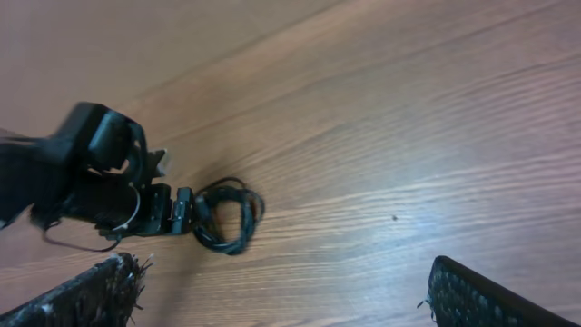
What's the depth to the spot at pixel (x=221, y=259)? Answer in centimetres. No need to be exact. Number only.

51

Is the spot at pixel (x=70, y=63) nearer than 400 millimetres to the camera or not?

no

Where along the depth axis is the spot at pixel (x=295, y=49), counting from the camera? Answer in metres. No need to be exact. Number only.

0.58

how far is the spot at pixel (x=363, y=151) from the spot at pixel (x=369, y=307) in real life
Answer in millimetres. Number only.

221

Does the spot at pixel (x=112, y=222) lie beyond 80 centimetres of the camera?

no

